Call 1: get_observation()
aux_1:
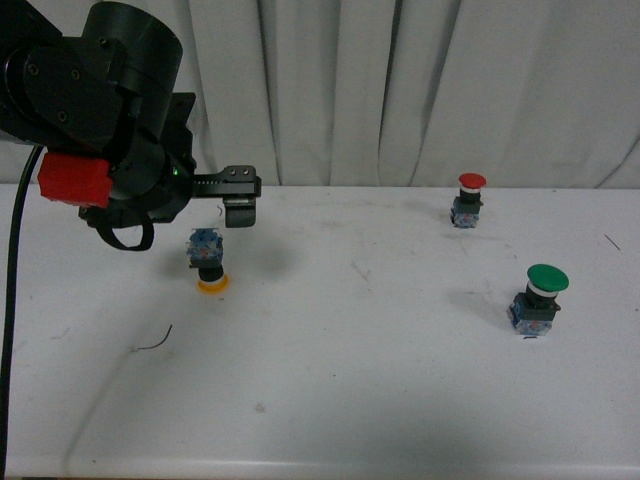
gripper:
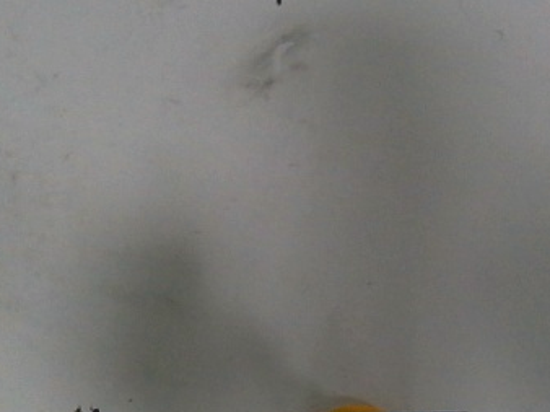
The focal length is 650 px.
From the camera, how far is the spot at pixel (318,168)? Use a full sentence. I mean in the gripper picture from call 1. From where the picture was taken, the spot at pixel (318,168) is about 22.0 cm away.
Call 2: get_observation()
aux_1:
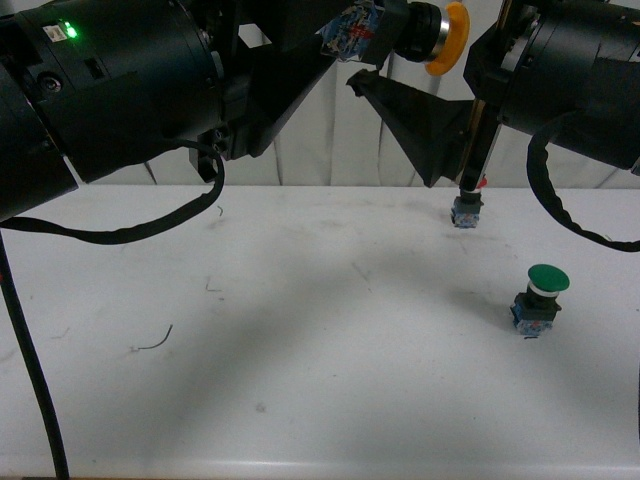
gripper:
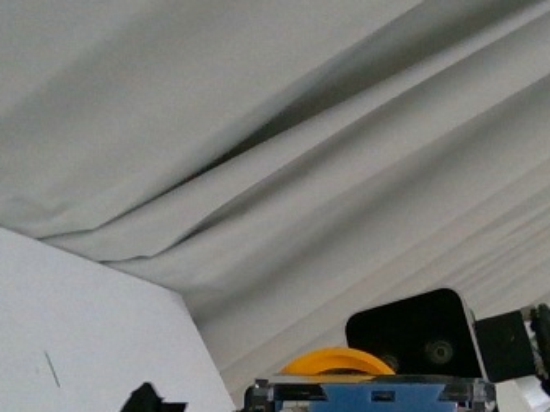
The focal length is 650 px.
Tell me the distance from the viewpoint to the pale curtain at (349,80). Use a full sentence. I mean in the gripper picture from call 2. The camera is separated from the pale curtain at (349,80) by 69.8 cm.
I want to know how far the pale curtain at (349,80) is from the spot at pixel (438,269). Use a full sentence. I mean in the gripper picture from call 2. The pale curtain at (349,80) and the spot at pixel (438,269) are 56.3 cm apart.
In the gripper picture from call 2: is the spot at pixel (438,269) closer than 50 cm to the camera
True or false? False
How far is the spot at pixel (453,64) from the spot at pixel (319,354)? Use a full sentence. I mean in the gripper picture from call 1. The spot at pixel (453,64) and the spot at pixel (319,354) sit about 11.3 cm from each other.
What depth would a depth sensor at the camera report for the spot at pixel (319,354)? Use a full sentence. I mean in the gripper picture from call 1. The depth at the spot at pixel (319,354) is 19.7 cm.
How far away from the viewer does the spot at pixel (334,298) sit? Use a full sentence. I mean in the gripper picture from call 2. The depth at the spot at pixel (334,298) is 106.0 cm.
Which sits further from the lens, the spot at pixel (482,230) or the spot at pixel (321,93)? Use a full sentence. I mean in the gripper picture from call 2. Between the spot at pixel (482,230) and the spot at pixel (321,93), the one that lies farther from the camera is the spot at pixel (482,230).
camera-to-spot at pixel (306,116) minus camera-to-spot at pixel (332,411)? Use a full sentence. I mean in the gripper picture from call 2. Relative to the camera, the spot at pixel (306,116) is deeper than the spot at pixel (332,411) by 63.3 cm.
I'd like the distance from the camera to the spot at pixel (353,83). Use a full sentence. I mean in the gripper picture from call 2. The estimated depth of the spot at pixel (353,83) from the camera is 70.1 cm.
